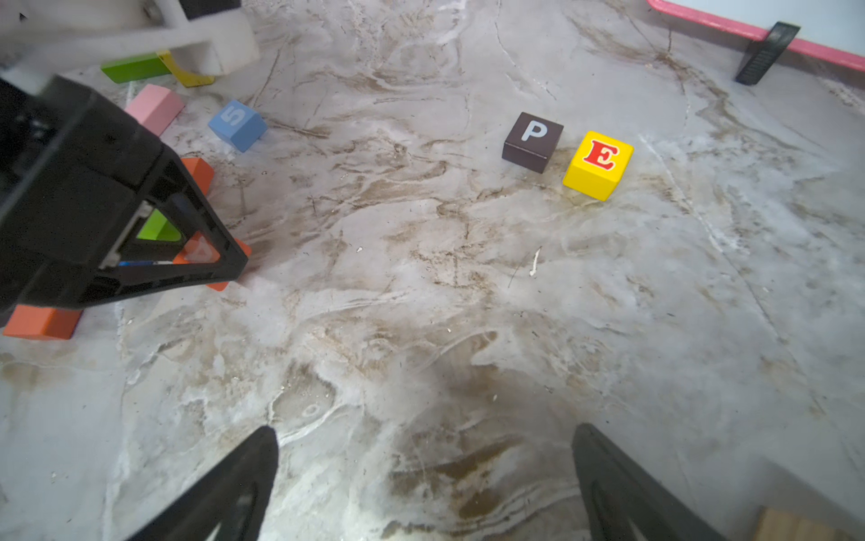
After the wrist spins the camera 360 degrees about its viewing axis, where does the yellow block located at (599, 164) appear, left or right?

right

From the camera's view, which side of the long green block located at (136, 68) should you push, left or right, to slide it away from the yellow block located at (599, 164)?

right

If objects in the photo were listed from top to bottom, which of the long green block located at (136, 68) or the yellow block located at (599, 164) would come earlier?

the long green block

